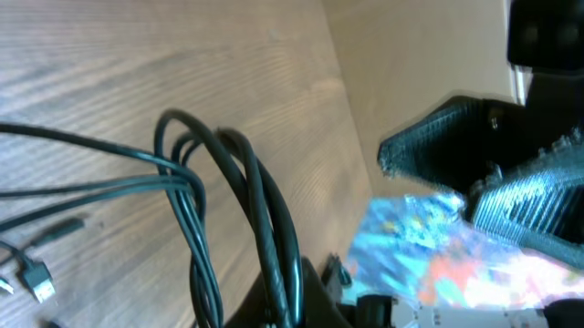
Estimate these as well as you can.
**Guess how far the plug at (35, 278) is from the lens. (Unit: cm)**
About 23.2 centimetres.

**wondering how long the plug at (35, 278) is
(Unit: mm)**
About 32 millimetres.

